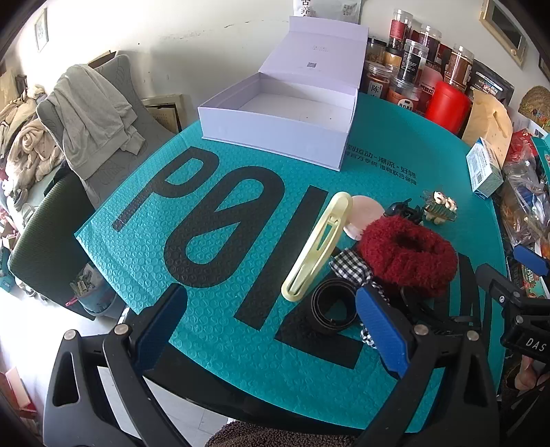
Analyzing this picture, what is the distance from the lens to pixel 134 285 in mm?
182

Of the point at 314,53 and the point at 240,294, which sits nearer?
the point at 240,294

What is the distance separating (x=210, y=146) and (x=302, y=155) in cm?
14.7

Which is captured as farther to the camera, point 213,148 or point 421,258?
point 213,148

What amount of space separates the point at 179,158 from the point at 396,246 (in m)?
0.312

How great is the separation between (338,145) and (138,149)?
790 millimetres

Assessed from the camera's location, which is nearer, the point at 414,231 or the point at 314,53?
the point at 414,231

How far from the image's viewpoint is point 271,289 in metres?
0.186

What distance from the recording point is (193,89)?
2.359 feet

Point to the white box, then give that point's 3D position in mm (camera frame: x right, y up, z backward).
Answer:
(275, 134), at (6, 121, -278)

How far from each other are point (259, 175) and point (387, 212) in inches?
6.49

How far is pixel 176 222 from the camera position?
22.9 centimetres

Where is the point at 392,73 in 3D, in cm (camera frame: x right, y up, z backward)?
(29.5, 36.2, -36.3)

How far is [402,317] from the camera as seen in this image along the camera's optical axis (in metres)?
0.073

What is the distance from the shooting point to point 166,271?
0.193 m

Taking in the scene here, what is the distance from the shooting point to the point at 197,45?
1.829 ft

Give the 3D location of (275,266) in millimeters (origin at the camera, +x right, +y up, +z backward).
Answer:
(4, -42, -200)

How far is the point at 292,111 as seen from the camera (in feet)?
1.265
